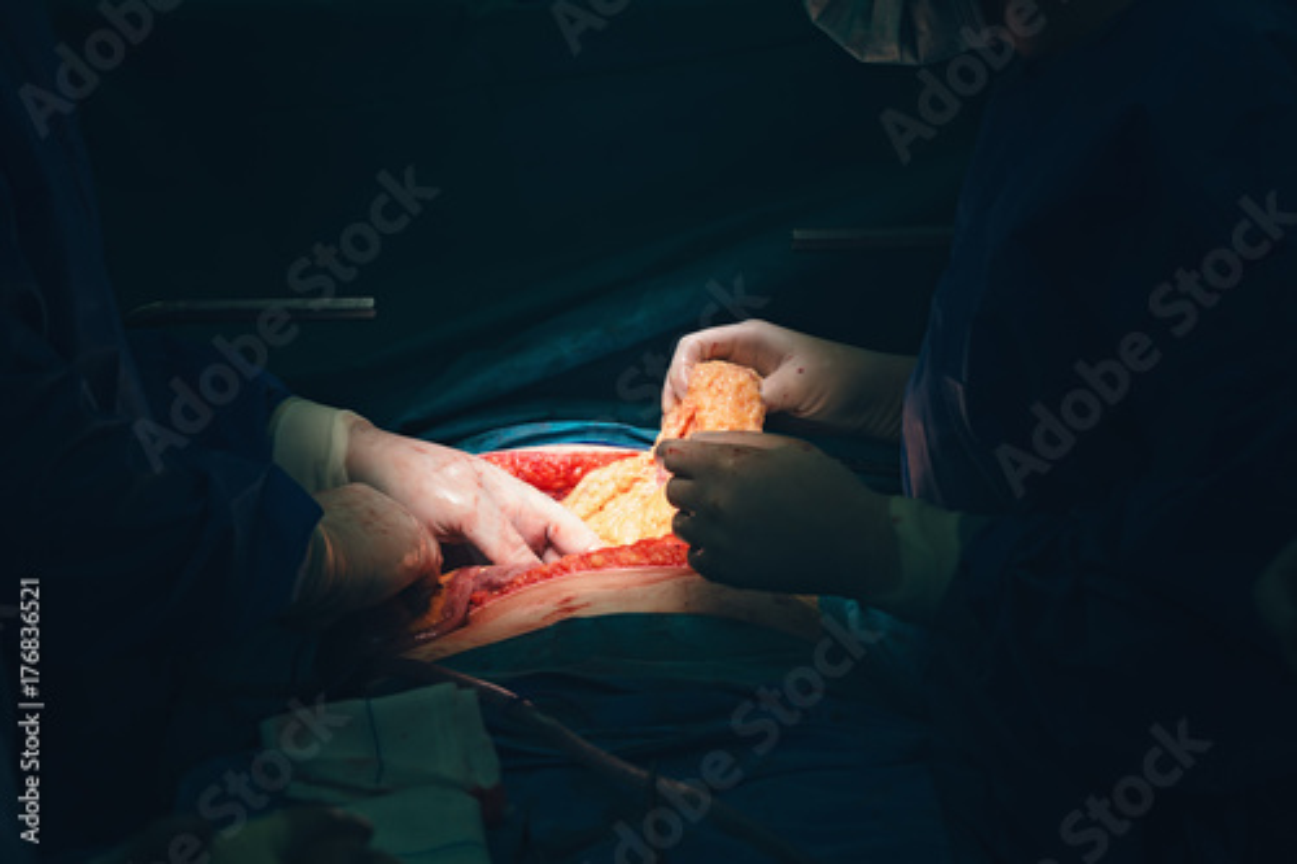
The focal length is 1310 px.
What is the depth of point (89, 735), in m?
0.673
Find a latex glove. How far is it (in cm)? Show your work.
Position in the image: (808, 525)
Edge pixels: (662, 463), (955, 572)
Size in pixels = sqrt((955 - 662)^2 + (572 - 463)^2) = 313 px
Real size ≈ 16.7 cm
Distance from the camera = focal length * real size / size in pixels = 1310 * 16.7 / 313 = 69.9 cm
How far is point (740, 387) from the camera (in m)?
1.009
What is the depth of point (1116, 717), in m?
0.587
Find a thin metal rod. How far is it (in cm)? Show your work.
Position in the image: (252, 310)
Edge pixels: (125, 317), (374, 307)
Size in pixels = sqrt((374 - 125)^2 + (317 - 307)^2) = 249 px
Real size ≈ 19.8 cm
Distance from the camera = focal length * real size / size in pixels = 1310 * 19.8 / 249 = 104.2 cm
